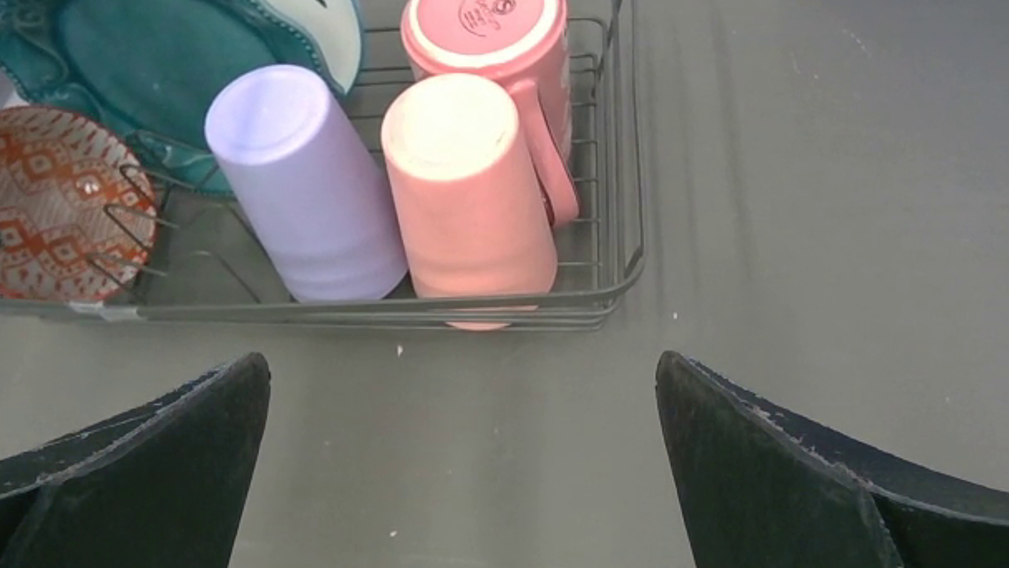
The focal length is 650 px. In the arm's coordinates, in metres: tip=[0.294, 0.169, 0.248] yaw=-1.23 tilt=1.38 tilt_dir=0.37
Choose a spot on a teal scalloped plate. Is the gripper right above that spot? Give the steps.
Teal scalloped plate: pixel (110, 30)
Spot straight below the gripper: (531, 522)
Gap right in the picture ~ -0.211 m
Gap up in the picture ~ 0.235 m
Picture right, in the arm's axes = (cos(yaw), sin(yaw)) = (cos(-1.23), sin(-1.23)) = (0.334, -0.942)
Picture up, in the arm's axes = (-sin(yaw), cos(yaw)) = (0.942, 0.334)
Move = gap right * picture right + gap up * picture up = -0.211 * (0.334, -0.942) + 0.235 * (0.942, 0.334) = (0.151, 0.277) m
Goal = tip + move = (0.294, 0.169) + (0.151, 0.277) = (0.445, 0.446) m
Length of the move = sqrt(0.151**2 + 0.277**2) = 0.315 m
Lined up (within 0.02 m)? 0.315 >= 0.02, so no
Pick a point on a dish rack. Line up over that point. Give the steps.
Dish rack: pixel (206, 271)
Spot straight below the gripper: (531, 522)
Gap right in the picture ~ -0.217 m
Gap up in the picture ~ 0.166 m
Picture right, in the arm's axes = (cos(yaw), sin(yaw)) = (cos(-1.23), sin(-1.23)) = (0.334, -0.942)
Picture up, in the arm's axes = (-sin(yaw), cos(yaw)) = (0.942, 0.334)
Move = gap right * picture right + gap up * picture up = -0.217 * (0.334, -0.942) + 0.166 * (0.942, 0.334) = (0.084, 0.260) m
Goal = tip + move = (0.294, 0.169) + (0.084, 0.260) = (0.378, 0.429) m
Length of the move = sqrt(0.084**2 + 0.260**2) = 0.273 m
Lined up already (within 0.02 m)? 0.273 >= 0.02, so no
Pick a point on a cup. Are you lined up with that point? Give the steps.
Cup: pixel (309, 188)
Spot straight below the gripper: (531, 522)
Gap right in the picture ~ -0.089 m
Gap up in the picture ~ 0.129 m
Picture right, in the arm's axes = (cos(yaw), sin(yaw)) = (cos(-1.23), sin(-1.23)) = (0.334, -0.942)
Picture up, in the arm's axes = (-sin(yaw), cos(yaw)) = (0.942, 0.334)
Move = gap right * picture right + gap up * picture up = -0.089 * (0.334, -0.942) + 0.129 * (0.942, 0.334) = (0.092, 0.127) m
Goal = tip + move = (0.294, 0.169) + (0.092, 0.127) = (0.386, 0.296) m
Length of the move = sqrt(0.092**2 + 0.127**2) = 0.157 m
Lined up (within 0.02 m)? 0.157 >= 0.02, so no
